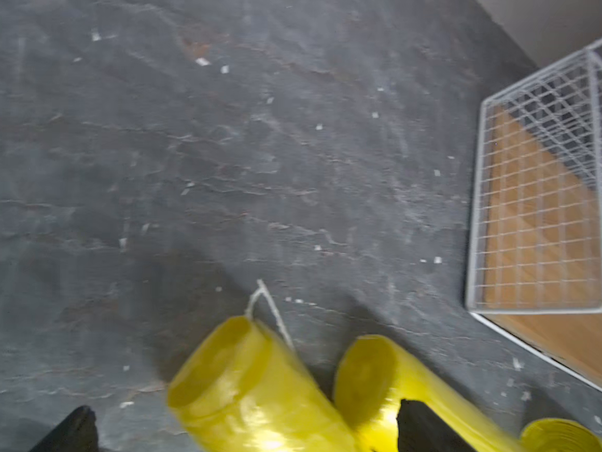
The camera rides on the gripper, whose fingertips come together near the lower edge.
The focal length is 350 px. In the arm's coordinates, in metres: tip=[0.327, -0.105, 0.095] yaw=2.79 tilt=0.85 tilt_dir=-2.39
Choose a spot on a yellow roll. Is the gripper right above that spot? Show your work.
Yellow roll: pixel (281, 444)
Where the gripper would land: (201, 404)
Offset right in the image ≈ 0.031 m
Offset up in the image ≈ -0.014 m
Image right, in the arm's axes = (cos(yaw), sin(yaw)) = (cos(2.79), sin(2.79)) = (-0.939, 0.344)
Image up, in the arm's axes = (-sin(yaw), cos(yaw)) = (-0.344, -0.939)
Move = offset right * image right + offset up * image up = 0.031 * (-0.939, 0.344) + (-0.014) * (-0.344, -0.939) = (-0.024, 0.024) m
Goal = tip + move = (0.327, -0.105) + (-0.024, 0.024) = (0.303, -0.081) m
Length of the move = sqrt((-0.024)^2 + 0.024^2) = 0.034 m
Lined up (within 0.02 m)? 0.034 >= 0.02, so no
